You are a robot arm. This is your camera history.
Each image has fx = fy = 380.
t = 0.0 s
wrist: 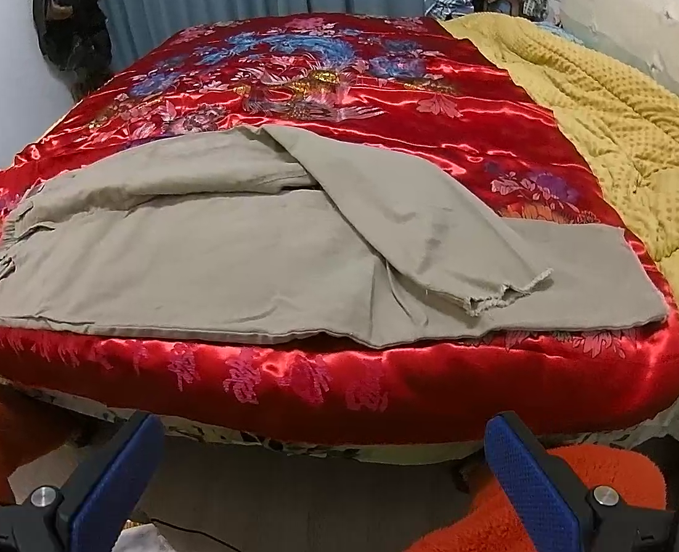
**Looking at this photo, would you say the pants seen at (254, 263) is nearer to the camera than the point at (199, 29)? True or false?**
true

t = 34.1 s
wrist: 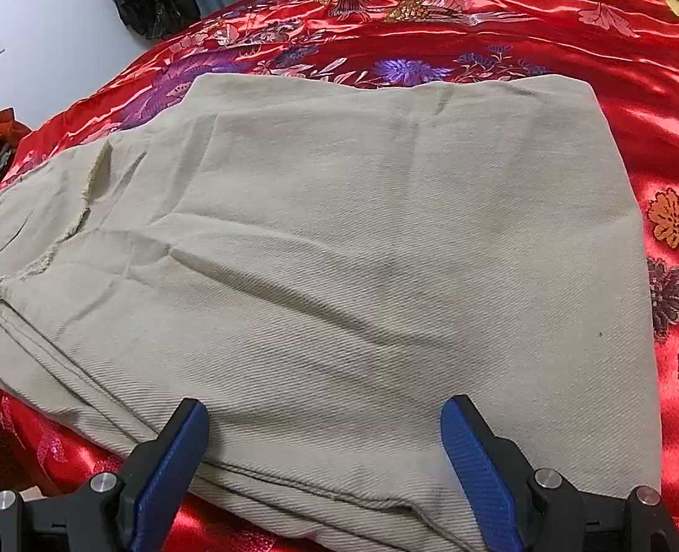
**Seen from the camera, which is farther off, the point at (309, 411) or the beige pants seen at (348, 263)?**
the beige pants seen at (348, 263)

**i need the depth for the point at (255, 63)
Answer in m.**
0.345 m

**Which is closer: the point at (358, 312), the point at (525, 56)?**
the point at (358, 312)

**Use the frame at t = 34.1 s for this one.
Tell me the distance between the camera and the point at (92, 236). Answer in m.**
0.187 m

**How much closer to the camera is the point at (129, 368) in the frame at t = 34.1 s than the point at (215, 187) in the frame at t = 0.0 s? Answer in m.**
0.348 m

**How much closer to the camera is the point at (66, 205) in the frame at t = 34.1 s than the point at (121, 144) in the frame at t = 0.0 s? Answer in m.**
0.367 m

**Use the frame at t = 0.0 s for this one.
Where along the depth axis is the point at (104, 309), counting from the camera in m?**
0.330 m

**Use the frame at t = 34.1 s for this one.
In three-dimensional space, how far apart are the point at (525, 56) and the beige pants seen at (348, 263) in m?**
0.244 m

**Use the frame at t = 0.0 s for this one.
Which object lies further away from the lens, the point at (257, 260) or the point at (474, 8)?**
the point at (474, 8)

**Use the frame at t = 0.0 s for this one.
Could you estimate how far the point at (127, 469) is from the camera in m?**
0.082 m

